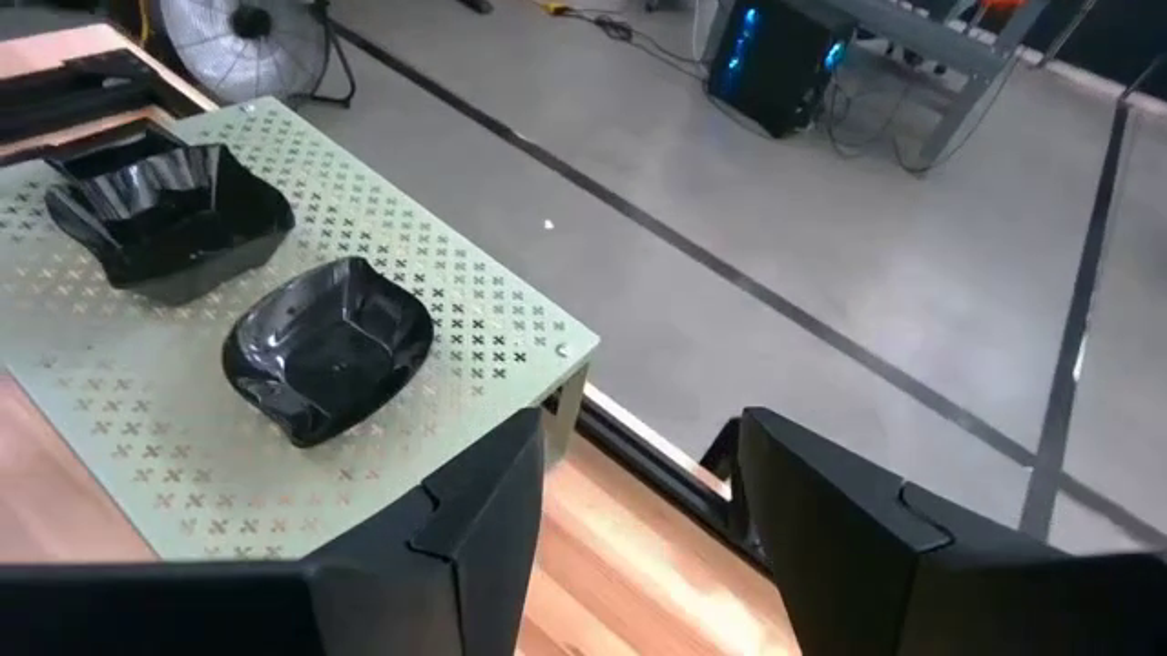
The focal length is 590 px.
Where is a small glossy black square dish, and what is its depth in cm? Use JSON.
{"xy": [325, 347], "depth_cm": 28.9}
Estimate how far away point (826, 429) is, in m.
1.639
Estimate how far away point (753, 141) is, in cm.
263.8
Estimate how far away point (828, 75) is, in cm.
258.0
